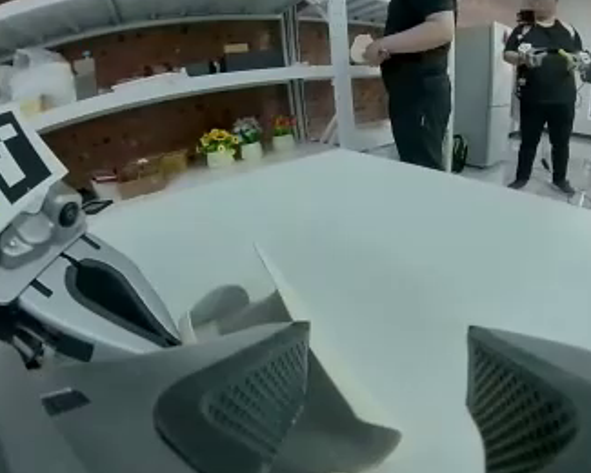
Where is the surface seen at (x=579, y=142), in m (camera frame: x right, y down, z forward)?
(4.248, -1.361, 2.564)

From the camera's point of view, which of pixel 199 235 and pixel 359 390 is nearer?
pixel 359 390

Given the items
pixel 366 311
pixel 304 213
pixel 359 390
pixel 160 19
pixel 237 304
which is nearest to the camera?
pixel 359 390

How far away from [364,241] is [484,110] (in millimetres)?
2745

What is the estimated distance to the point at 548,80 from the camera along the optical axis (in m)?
1.185

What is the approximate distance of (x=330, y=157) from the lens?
656mm

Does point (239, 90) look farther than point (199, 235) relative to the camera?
Yes

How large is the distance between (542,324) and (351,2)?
70.50 inches

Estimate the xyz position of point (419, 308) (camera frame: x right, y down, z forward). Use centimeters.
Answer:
(9.7, 6.1, 20.7)

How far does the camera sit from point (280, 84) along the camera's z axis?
1.744 m

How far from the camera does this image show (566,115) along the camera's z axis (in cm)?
124.6

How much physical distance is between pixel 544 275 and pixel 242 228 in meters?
0.375

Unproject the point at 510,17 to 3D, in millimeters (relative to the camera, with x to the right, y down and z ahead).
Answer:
(2955, -3277, 2428)

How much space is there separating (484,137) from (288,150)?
2.068 metres

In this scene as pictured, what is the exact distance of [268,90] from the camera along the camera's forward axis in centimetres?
173.0

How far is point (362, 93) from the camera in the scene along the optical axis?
81.68 inches

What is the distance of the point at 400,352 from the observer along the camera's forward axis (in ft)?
0.588

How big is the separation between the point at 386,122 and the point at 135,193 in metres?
1.690

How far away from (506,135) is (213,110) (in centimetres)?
293.2

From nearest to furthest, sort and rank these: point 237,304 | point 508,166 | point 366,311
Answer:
point 366,311 < point 237,304 < point 508,166

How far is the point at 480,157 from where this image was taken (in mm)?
2296

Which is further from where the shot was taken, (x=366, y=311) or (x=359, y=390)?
(x=366, y=311)

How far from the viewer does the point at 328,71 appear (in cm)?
120.7
